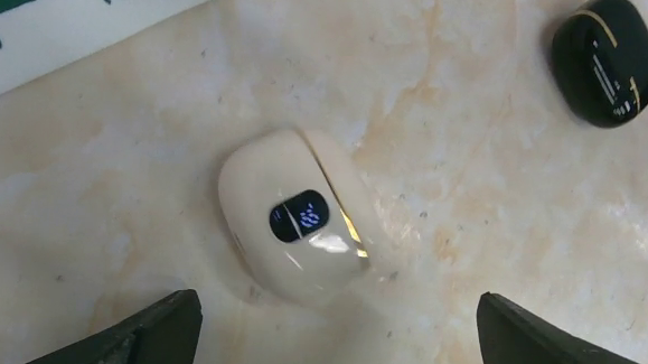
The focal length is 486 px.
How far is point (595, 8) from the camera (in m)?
0.199
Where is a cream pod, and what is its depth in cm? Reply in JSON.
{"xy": [300, 227], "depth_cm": 14.3}
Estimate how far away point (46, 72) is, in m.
0.137
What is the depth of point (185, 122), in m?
0.153
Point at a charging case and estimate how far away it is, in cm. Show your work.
Position in the image: (606, 59)
Opposite edges: (578, 10), (633, 119)
Size in the image = √((633 - 578)² + (119 - 10)²) = 122 px
Physical size ≈ 5.2 cm
Distance from the camera = focal length · physical size / size in the image = 486 · 5.2 / 122 = 20.7 cm
